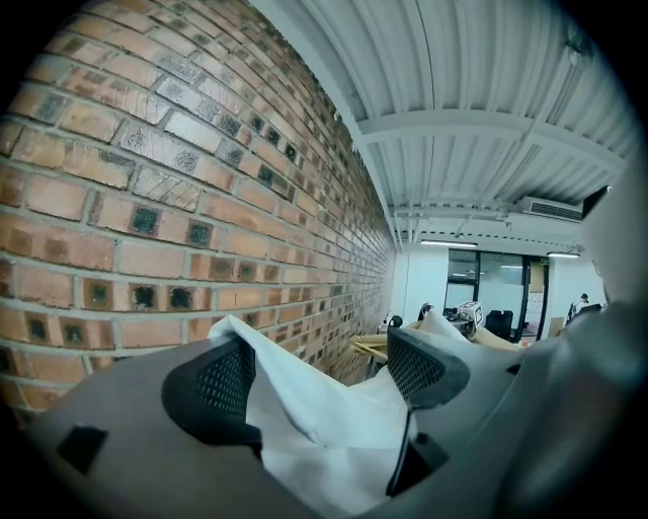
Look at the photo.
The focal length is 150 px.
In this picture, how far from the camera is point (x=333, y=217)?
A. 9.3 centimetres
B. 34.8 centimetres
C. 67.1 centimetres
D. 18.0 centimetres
C. 67.1 centimetres
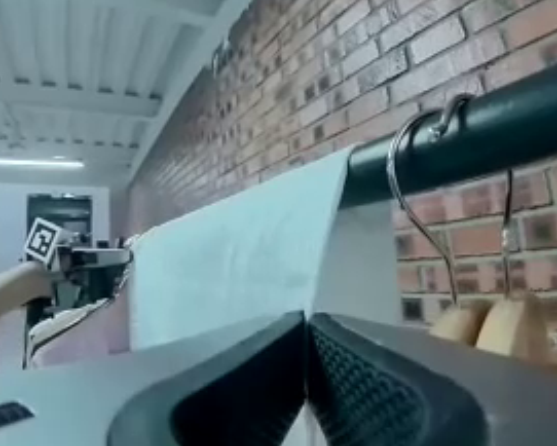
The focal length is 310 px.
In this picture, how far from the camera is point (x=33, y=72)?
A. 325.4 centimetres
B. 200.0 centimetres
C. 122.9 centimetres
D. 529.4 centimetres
B. 200.0 centimetres
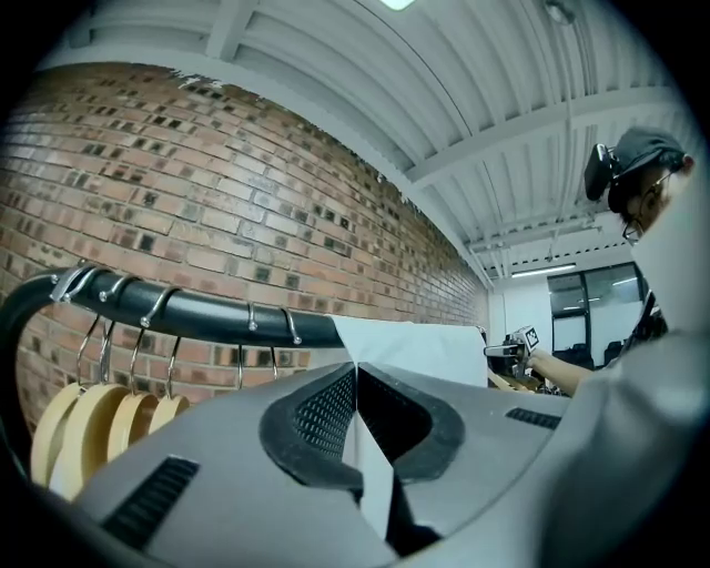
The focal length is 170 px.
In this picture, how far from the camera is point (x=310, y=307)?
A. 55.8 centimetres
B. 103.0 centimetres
A. 55.8 centimetres
